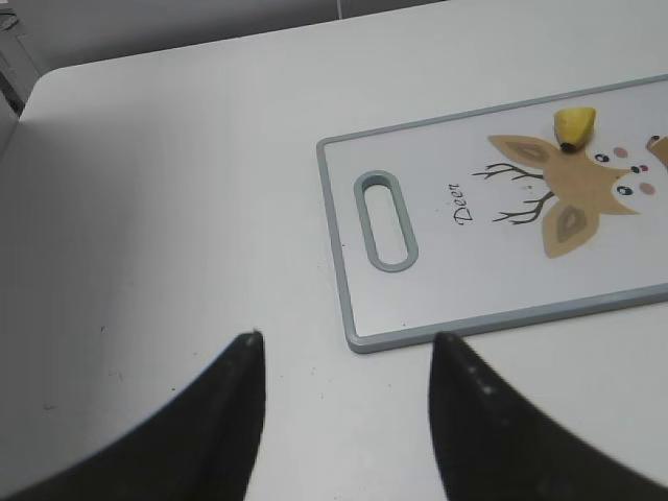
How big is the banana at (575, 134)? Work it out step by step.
Actual span ~ 3.6 cm
Endpoints: (575, 108), (575, 150)
Apparent span = 150 - 108 = 42 px
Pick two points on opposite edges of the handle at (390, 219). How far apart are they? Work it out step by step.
Actual span ~ 4.0 cm
Endpoints: (361, 228), (407, 214)
Apparent span = sqrt((407 - 361)**2 + (228 - 214)**2) = 48 px
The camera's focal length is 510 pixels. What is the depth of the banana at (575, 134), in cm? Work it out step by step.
Depth = focal length * actual span / apparent span = 510 * 3.6 / 42 = 43.7 cm
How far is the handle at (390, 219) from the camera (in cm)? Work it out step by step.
Depth = focal length * actual span / apparent span = 510 * 4.0 / 48 = 42.5 cm
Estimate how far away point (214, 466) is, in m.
0.09
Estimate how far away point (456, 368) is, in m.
0.11
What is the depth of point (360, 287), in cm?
38.4
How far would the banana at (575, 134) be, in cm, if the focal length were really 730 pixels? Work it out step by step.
Depth = focal length * actual span / apparent span = 730 * 3.6 / 42 = 62.6 cm
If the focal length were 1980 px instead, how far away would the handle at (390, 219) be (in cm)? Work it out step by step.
Depth = focal length * actual span / apparent span = 1980 * 4.0 / 48 = 165.0 cm
